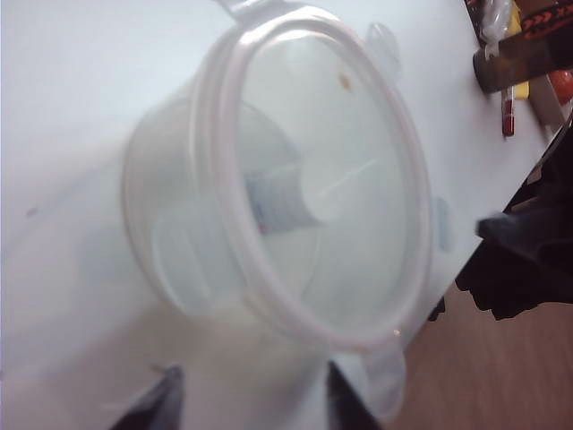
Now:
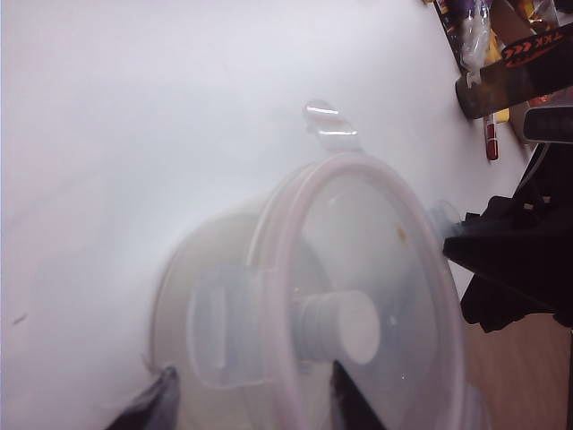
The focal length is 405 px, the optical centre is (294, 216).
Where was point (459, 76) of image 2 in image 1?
[478, 49]
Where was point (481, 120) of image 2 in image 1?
[498, 95]
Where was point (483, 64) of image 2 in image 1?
[502, 36]
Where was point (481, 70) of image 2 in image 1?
[500, 42]
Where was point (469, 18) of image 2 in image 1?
out of view
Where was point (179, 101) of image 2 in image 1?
[183, 39]
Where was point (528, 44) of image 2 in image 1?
[549, 14]
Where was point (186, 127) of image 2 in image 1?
[189, 64]
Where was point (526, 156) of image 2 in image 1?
[547, 136]
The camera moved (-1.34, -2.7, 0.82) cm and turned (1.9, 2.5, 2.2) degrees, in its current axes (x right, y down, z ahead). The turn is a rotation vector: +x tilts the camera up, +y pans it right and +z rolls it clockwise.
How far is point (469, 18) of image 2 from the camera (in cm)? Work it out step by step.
Same point in image 1: out of view, so can't triangulate
Depth by eye ≈ 67.5 cm
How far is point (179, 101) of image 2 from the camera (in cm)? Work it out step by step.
Same point in image 1: (183, 39)
Lens distortion: small
With the camera's turn undone = (183, 39) rotated by (-1.9, -2.5, -2.2) degrees = (159, 57)
Parallax in y = 57 - 101 = -44 px
Pixels from centre = 57 - 216 = -159 px
Depth = (focal length · move down - pixels from centre · move ahead) / parallax = (405 · (-2.7) - (-159) · 0.82) / (-44) = (-1093.5 - (-130.38)) / (-44) = -963.12 / (-44) = 21.9 cm
